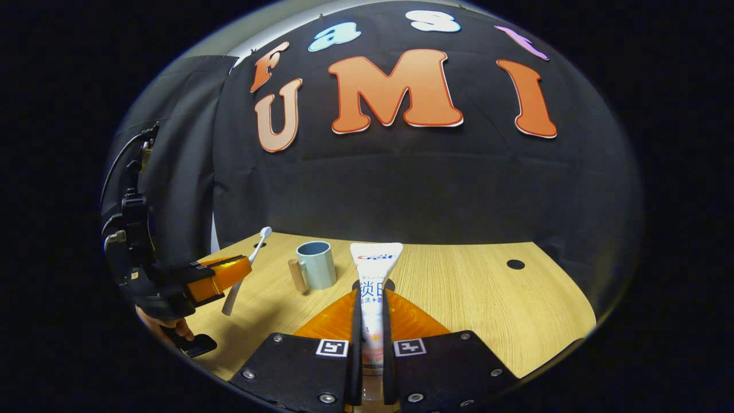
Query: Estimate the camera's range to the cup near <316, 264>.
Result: approximately 326 millimetres
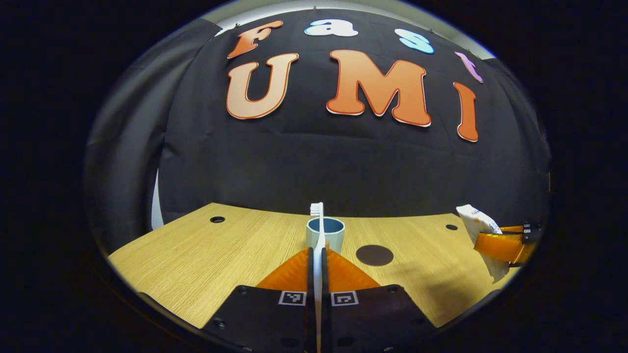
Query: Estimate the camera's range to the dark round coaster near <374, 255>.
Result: approximately 323 millimetres
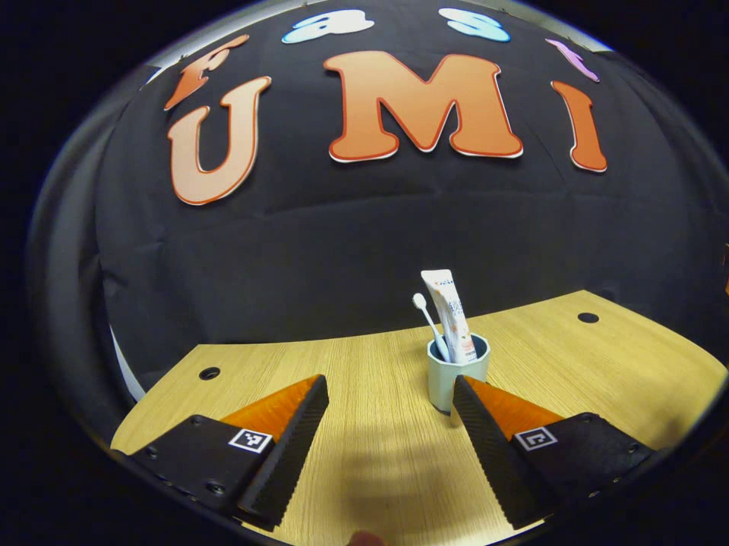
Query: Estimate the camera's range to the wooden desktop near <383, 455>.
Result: approximately 223 millimetres
